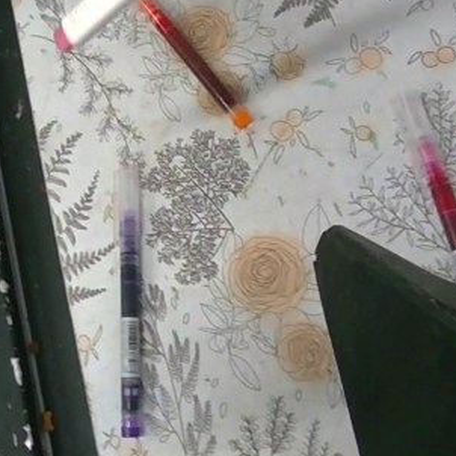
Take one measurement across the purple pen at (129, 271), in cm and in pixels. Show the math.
Actual size ~ 14.2 cm
Edges: (128, 163), (133, 437)
Size in pixels = sqrt((133 - 128)**2 + (437 - 163)**2) = 274 px
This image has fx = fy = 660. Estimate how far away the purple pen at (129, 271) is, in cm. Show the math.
Distance from the camera = focal length * actual size / size in pixels = 660 * 14.2 / 274 = 34.2 cm
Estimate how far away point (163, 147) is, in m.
0.372
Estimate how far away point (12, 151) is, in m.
0.412
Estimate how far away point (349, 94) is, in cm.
34.6
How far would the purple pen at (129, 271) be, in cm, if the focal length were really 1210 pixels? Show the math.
Distance from the camera = focal length * actual size / size in pixels = 1210 * 14.2 / 274 = 62.7 cm
